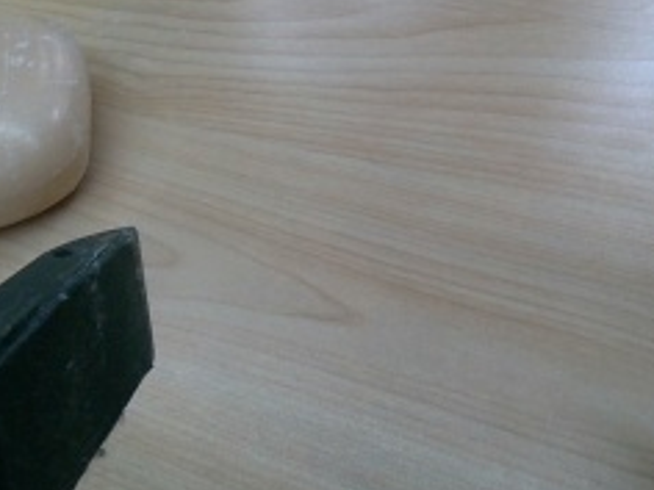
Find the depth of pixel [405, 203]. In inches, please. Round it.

6 in.

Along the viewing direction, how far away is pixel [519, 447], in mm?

112 mm.

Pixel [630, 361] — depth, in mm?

118 mm.

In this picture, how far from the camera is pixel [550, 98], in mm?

174 mm.

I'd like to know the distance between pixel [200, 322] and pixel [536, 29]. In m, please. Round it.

0.15 m.

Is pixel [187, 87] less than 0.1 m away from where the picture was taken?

Nope.

